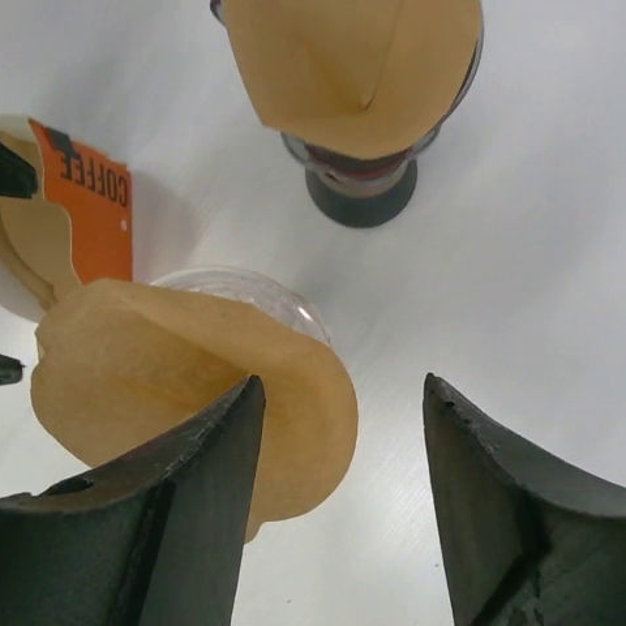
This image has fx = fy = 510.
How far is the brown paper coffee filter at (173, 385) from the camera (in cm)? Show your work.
True size ≈ 12.4 cm
Edge pixels: (41, 324), (347, 467)
Size in pixels = √((347 - 41)² + (467 - 324)²) = 338 px
Depth = focal length · true size / size in pixels = 510 · 12.4 / 338 = 18.7 cm
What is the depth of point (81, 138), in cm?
42.6
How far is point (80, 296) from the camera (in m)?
0.186
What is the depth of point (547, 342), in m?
0.419
